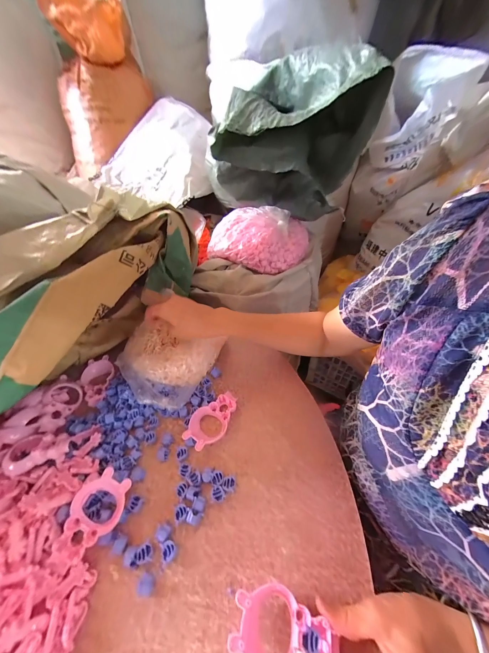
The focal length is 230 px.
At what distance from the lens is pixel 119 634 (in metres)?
0.24

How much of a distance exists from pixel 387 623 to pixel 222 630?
16.4 centimetres

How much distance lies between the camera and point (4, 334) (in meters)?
0.26

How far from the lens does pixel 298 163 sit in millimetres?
585

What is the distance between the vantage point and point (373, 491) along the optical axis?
0.968 feet

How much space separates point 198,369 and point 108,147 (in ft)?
4.23

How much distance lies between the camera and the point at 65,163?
1332 millimetres

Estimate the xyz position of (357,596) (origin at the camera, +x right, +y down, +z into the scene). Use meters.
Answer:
(0.121, 0.290, 0.246)

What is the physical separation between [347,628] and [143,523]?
0.825 ft

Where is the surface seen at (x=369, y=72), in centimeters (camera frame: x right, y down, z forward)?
(24.7, -50.1, 45.3)

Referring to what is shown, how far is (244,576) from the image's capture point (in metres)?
0.27

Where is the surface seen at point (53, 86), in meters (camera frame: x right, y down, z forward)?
(-1.082, -1.356, 1.296)

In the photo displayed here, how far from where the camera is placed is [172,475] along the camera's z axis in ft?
1.13

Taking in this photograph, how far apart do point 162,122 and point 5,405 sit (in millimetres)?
1270

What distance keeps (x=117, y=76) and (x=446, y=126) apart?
1329 millimetres

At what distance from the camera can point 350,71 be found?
21.35 inches

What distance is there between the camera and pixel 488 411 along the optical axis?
15.9cm

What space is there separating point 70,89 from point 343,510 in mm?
1738

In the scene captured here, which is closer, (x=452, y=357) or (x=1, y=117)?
(x=452, y=357)

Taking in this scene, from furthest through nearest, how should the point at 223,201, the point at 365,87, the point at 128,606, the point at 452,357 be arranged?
the point at 223,201 > the point at 365,87 > the point at 128,606 > the point at 452,357

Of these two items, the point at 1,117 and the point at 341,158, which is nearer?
the point at 341,158

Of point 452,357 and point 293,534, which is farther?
point 293,534

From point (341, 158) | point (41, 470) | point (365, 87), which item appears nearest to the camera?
point (41, 470)
